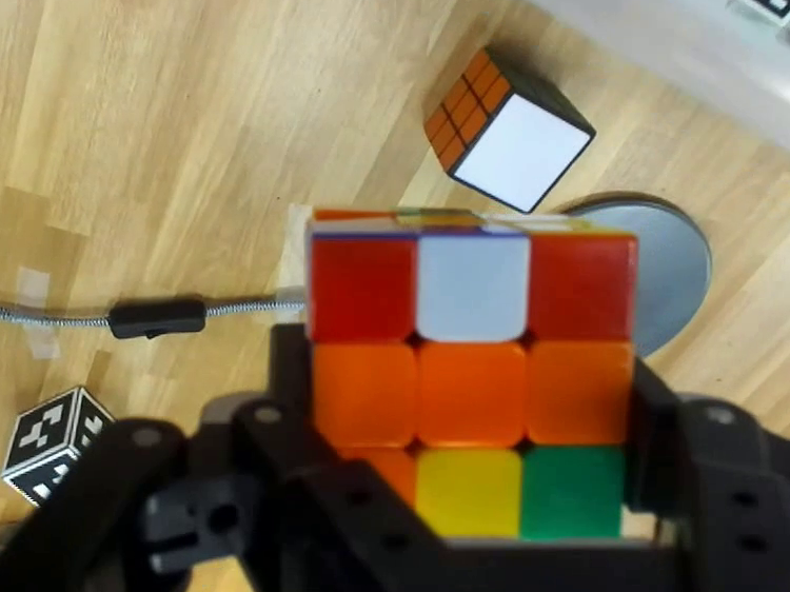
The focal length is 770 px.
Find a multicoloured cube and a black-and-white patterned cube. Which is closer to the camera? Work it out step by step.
Multicoloured cube: at (469, 306), depth: about 14.0 cm
Black-and-white patterned cube: at (57, 429), depth: about 48.4 cm
Depths: 14.0 < 48.4
Closer: multicoloured cube
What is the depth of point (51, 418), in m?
0.50
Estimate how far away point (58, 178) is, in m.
0.44
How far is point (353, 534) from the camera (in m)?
0.09
